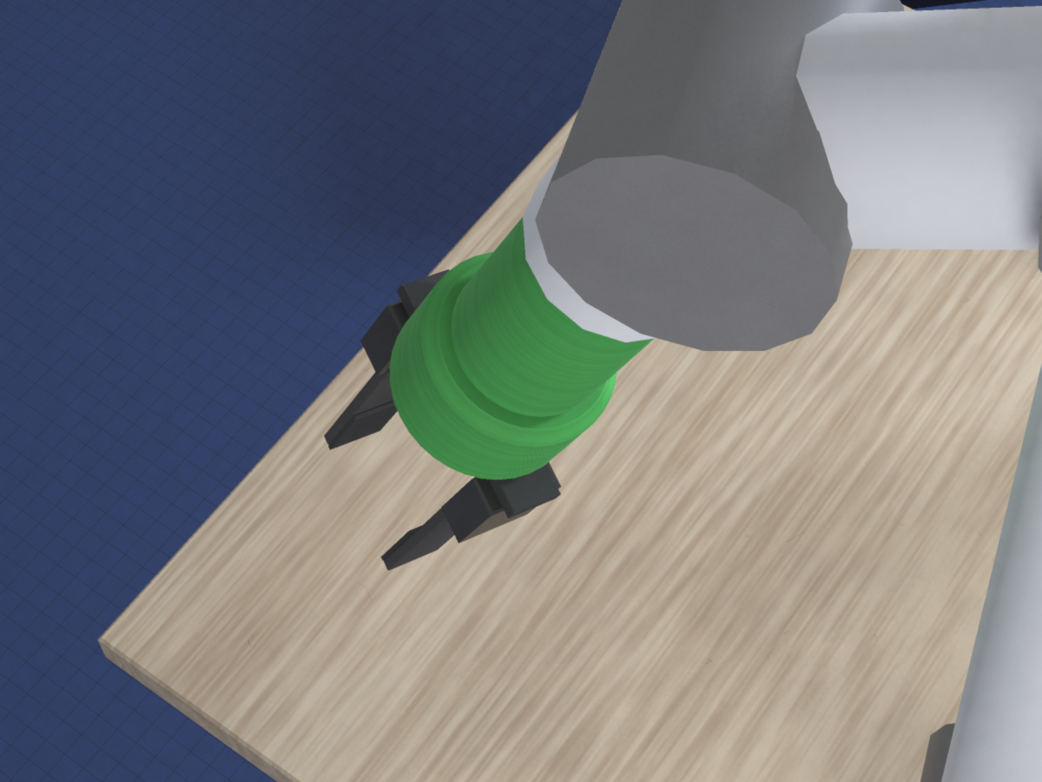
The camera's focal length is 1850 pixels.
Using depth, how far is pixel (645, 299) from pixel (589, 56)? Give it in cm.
About 206.7 cm.
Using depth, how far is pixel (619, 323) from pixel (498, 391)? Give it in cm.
About 7.3 cm.
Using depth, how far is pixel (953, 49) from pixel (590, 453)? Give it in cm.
About 73.3 cm.
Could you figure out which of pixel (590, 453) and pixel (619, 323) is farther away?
Pixel (590, 453).
